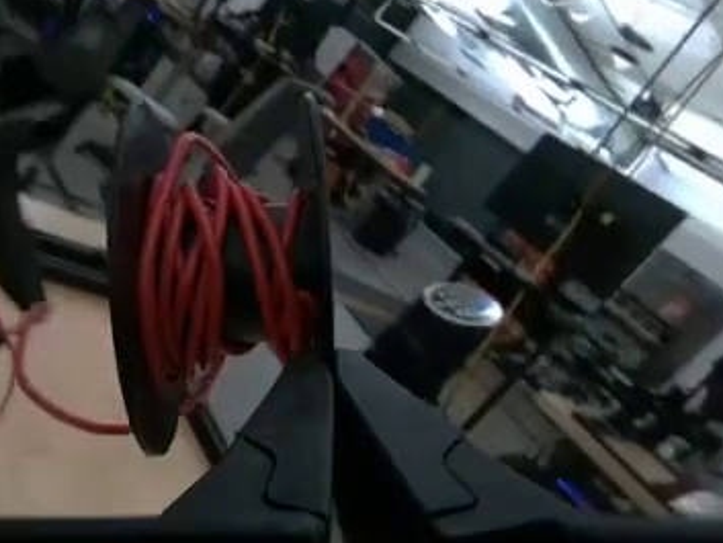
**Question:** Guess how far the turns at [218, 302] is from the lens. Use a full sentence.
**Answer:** Along the camera's viewing axis, the turns at [218, 302] are 11cm out.

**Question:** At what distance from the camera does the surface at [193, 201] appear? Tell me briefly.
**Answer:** The depth of the surface at [193, 201] is 11cm.

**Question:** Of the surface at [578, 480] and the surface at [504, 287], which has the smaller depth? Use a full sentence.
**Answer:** Of the surface at [504, 287] and the surface at [578, 480], the one nearer the lens is the surface at [578, 480].

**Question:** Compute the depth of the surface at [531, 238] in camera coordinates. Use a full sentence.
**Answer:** Looking through the camera, the surface at [531, 238] is about 285cm away.

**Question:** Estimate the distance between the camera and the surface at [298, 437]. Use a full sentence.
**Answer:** The z-distance from the camera to the surface at [298, 437] is 7cm.

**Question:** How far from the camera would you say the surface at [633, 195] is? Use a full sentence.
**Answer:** The camera sees the surface at [633, 195] at a depth of 257cm.

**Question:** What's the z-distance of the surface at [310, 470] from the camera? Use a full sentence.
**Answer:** The estimated depth of the surface at [310, 470] from the camera is 7cm.

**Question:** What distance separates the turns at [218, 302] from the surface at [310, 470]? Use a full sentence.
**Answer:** The direct distance between the turns at [218, 302] and the surface at [310, 470] works out to 5cm.

